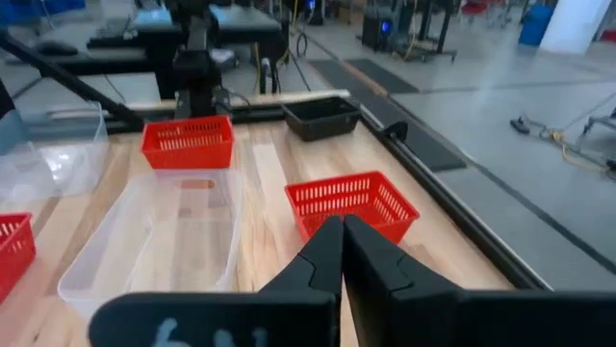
Input: whats the distance gripper tips -> the red perforated plastic basket at (17, 251)
Round it. Don't use digits.
Output: Seventeen inches.
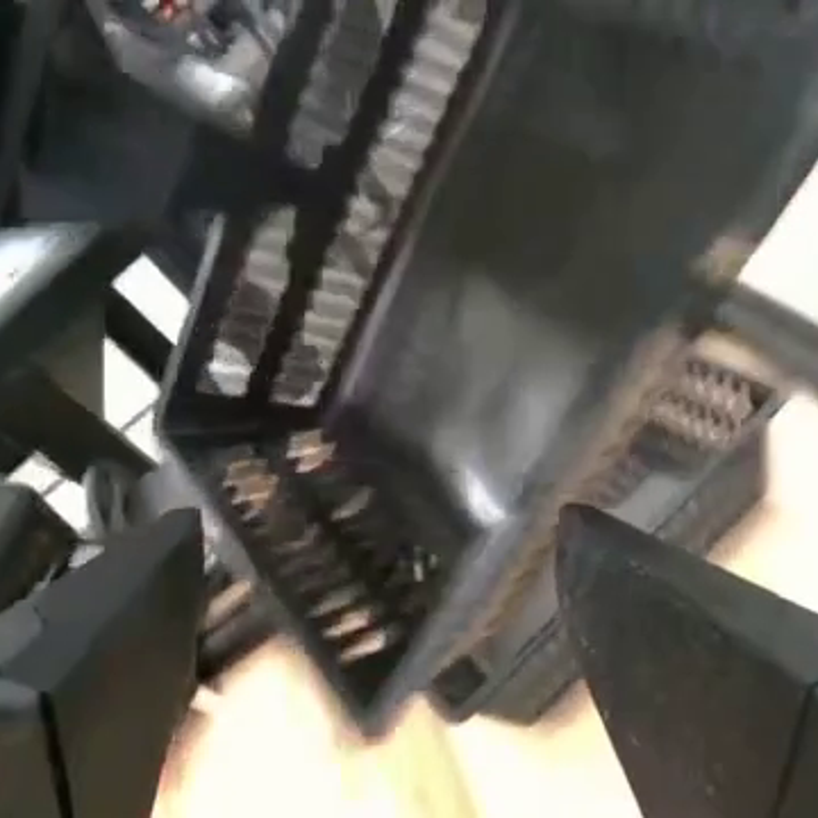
Input: whats the distance gripper tips -> the black basket at (453, 305)
Round it. Don't use digits.
Output: Four inches.
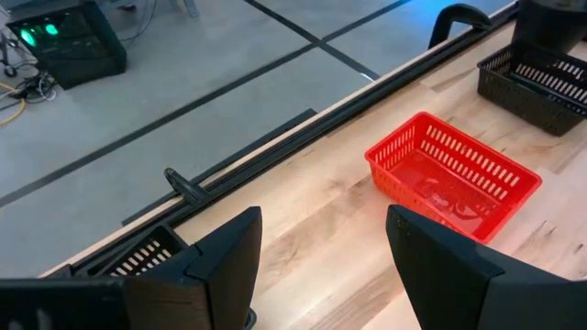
Input: whats the distance gripper tips -> the red basket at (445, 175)
Round it. Don't use digits.
Output: Thirteen inches.
